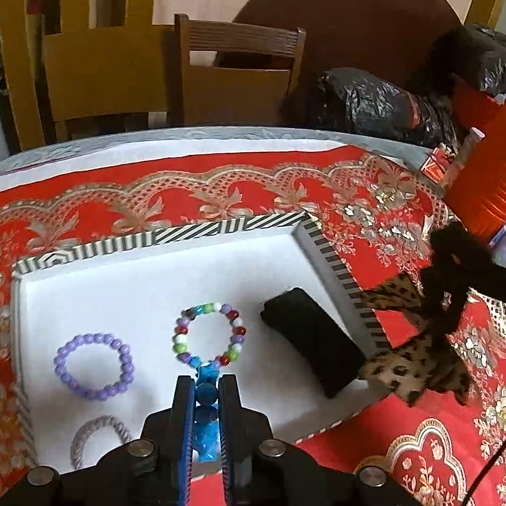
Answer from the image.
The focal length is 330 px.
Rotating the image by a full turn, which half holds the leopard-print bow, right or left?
Right
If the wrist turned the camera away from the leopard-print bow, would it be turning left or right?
Left
